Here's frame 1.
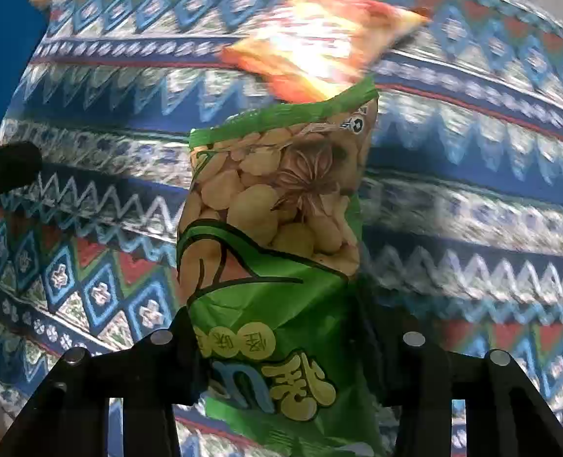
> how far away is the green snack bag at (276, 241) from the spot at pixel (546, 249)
20.0 centimeters
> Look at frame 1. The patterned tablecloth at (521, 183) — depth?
15.8 centimeters
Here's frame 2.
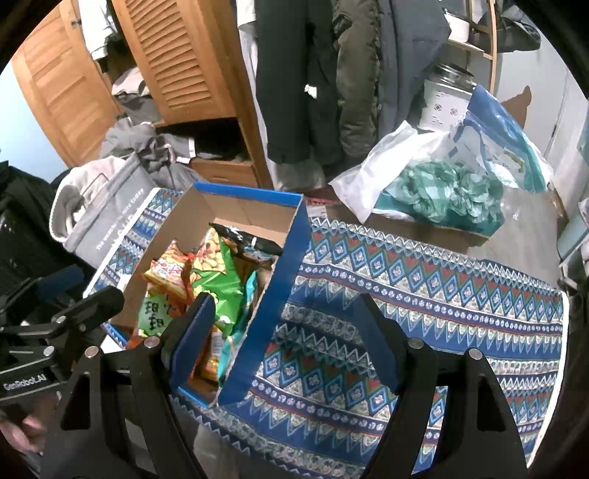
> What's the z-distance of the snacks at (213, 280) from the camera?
24.5 centimeters
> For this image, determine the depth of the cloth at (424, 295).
31.3 centimeters
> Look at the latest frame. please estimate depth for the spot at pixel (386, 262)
35.0 centimeters
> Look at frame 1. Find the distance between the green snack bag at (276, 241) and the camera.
8.5 centimeters
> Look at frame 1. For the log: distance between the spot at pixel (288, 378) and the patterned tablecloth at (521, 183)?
19.4 centimeters
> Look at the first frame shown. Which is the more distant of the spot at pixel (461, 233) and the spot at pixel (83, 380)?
The spot at pixel (461, 233)
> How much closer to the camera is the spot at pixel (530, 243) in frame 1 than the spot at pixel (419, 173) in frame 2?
24.1 centimeters
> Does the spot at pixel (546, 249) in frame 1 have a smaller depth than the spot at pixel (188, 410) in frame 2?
Yes
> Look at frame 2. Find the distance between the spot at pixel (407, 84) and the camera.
33.0 centimeters
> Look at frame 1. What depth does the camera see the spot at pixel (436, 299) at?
16.2 centimeters
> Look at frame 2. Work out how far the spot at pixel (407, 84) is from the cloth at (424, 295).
40.1 centimeters
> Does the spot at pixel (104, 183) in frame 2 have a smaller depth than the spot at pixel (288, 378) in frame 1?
No
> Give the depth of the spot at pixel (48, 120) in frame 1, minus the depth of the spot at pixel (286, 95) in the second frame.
-24.1 centimeters
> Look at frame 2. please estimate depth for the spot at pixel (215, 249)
25.7 centimeters
